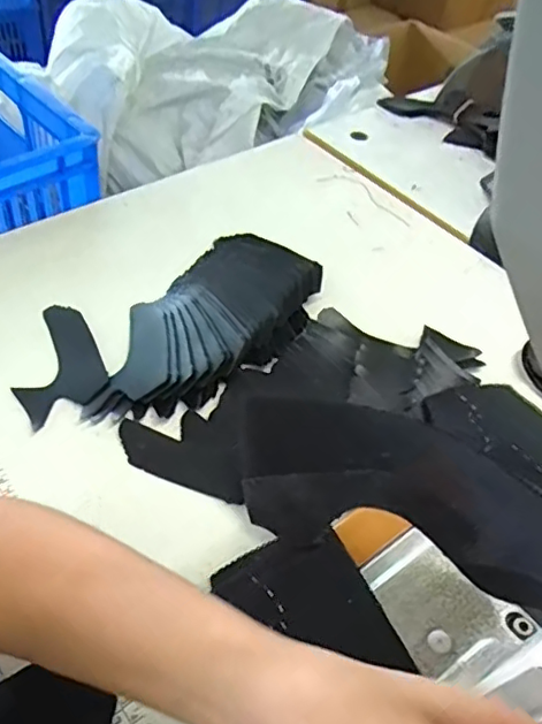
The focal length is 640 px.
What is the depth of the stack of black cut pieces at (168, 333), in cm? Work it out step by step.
Edges: (16, 400), (323, 276)
Actual span ≈ 26.7 cm
Span in the image = √((323 − 16)² + (400 − 276)²) = 331 px
Distance from the camera = focal length × actual span / span in the image = 640 × 26.7 / 331 = 51.6 cm
